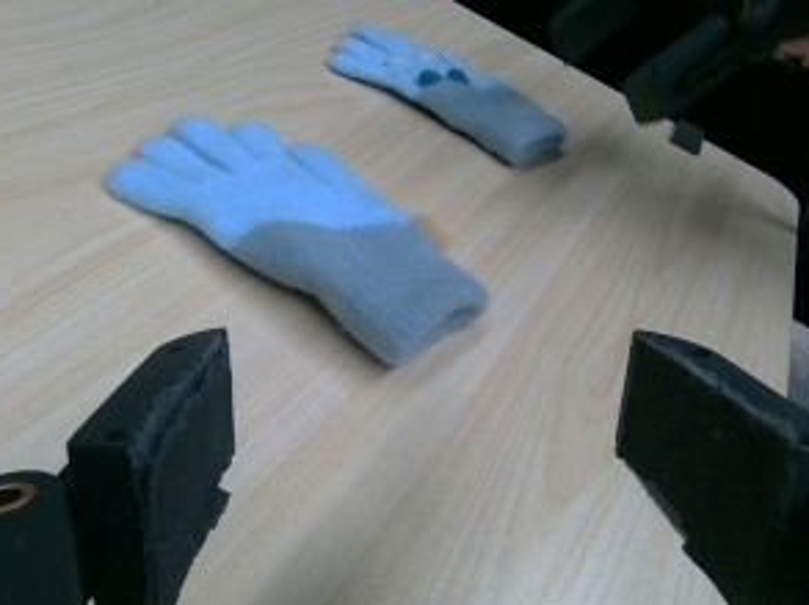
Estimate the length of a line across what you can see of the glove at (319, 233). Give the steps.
True size ≈ 13.4 cm
Edge pixels: (160, 136), (468, 325)
Size in pixels = √((468 - 160)² + (325 - 136)²) = 361 px
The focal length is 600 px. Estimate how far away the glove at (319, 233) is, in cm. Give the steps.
Distance = focal length · true size / size in pixels = 600 · 13.4 / 361 = 22.3 cm
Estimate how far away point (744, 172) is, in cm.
39.5
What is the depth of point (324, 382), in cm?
17.7
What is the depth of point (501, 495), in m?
0.168
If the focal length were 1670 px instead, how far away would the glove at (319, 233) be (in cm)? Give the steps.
Distance = focal length · true size / size in pixels = 1670 · 13.4 / 361 = 62.0 cm
